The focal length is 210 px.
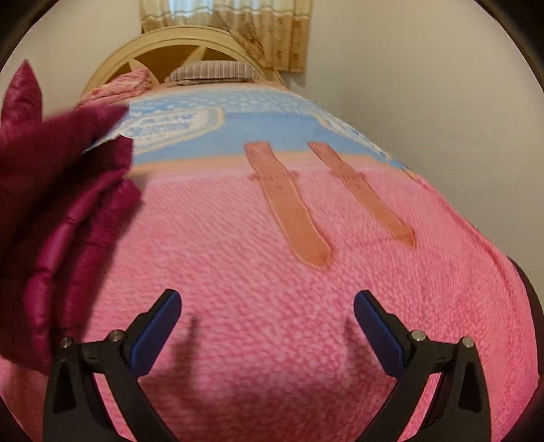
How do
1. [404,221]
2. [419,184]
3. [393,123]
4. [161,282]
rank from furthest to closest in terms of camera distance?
[393,123], [419,184], [404,221], [161,282]

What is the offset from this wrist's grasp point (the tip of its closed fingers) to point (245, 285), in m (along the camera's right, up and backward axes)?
(-0.016, -0.004, -0.018)

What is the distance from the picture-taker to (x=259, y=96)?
72.2cm

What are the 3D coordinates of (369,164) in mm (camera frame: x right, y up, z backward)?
(194, 125, -341)

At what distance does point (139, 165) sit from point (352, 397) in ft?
1.229

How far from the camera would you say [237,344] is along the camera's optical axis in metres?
0.116

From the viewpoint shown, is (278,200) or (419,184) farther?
(419,184)

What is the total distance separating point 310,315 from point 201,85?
1.323 meters

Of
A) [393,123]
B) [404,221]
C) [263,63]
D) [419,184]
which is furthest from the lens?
[263,63]

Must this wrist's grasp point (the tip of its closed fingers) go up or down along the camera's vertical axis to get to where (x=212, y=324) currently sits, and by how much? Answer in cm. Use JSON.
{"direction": "down", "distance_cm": 2.5}

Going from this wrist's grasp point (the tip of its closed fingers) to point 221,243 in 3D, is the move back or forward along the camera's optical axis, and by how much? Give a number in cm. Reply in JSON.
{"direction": "forward", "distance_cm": 4.5}

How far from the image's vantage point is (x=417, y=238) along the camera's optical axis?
20.2 cm

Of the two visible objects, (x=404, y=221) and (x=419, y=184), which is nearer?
(x=404, y=221)

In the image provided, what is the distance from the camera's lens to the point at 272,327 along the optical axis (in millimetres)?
127

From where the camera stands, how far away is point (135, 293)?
5.09 inches

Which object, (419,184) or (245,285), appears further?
(419,184)

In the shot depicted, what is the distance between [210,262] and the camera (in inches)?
6.29

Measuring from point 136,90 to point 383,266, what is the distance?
4.987 ft

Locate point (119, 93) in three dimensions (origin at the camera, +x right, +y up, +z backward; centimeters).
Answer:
(-93.0, 87.5, -84.7)

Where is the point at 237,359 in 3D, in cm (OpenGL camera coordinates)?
(-1.7, -7.9, -10.9)

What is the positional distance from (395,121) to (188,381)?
5.047ft

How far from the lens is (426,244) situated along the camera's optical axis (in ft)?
0.647

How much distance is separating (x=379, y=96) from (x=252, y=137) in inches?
54.20

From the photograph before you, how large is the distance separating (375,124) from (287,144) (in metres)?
1.342

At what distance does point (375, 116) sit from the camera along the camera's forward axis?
3.963ft

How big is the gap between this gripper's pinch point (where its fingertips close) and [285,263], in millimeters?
40

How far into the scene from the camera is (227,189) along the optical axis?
0.772 ft
